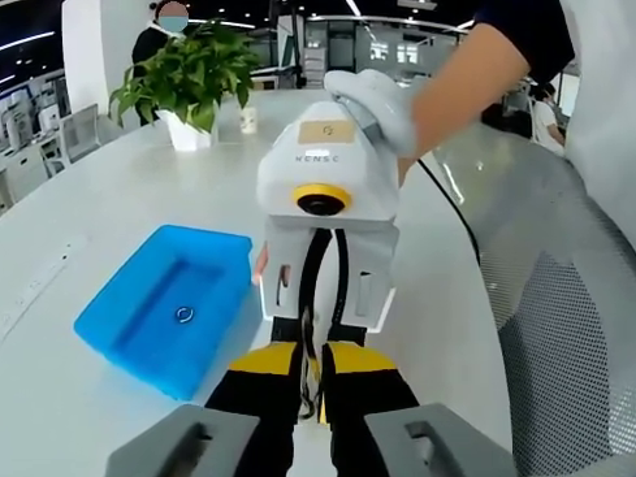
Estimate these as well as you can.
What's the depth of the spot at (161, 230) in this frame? 27.6 cm
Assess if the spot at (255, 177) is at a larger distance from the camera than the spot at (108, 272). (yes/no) yes
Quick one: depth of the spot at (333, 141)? 11.2 cm
